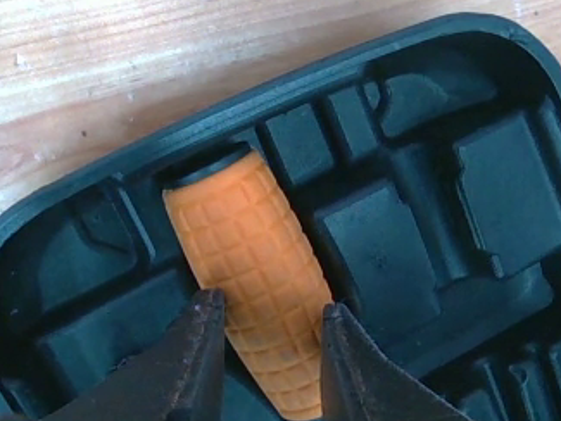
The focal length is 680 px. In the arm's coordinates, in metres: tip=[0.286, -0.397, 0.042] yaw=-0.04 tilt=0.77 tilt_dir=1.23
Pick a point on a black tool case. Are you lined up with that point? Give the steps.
Black tool case: pixel (428, 152)
Spot straight below the gripper: (273, 315)
Gap right in the picture ≈ 0.041 m
Gap up in the picture ≈ 0.037 m
Picture right, in the arm's axes = (cos(yaw), sin(yaw)) = (cos(-0.04), sin(-0.04)) = (0.999, -0.040)
Picture up, in the arm's axes = (-sin(yaw), cos(yaw)) = (0.040, 0.999)
Move = gap right · picture right + gap up · picture up = 0.041 · (0.999, -0.040) + 0.037 · (0.040, 0.999) = (0.042, 0.035) m
Target = tip + move = (0.286, -0.397) + (0.042, 0.035) = (0.328, -0.362) m
Distance to move = √(0.042² + 0.035²) = 0.055 m
Lined up (within 0.02 m)? 0.055 ≥ 0.02, so no
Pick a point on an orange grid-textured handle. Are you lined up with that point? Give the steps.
Orange grid-textured handle: pixel (249, 251)
Spot straight below the gripper: (273, 315)
Gap right in the picture ≈ -0.007 m
Gap up in the picture ≈ 0.016 m
Picture right, in the arm's axes = (cos(yaw), sin(yaw)) = (cos(-0.04), sin(-0.04)) = (0.999, -0.040)
Picture up, in the arm's axes = (-sin(yaw), cos(yaw)) = (0.040, 0.999)
Move = gap right · picture right + gap up · picture up = -0.007 · (0.999, -0.040) + 0.016 · (0.040, 0.999) = (-0.006, 0.016) m
Target = tip + move = (0.286, -0.397) + (-0.006, 0.016) = (0.280, -0.381) m
Distance to move = √((-0.006)² + 0.016²) = 0.017 m
Lined up (within 0.02 m)? 0.017 < 0.02, so yes
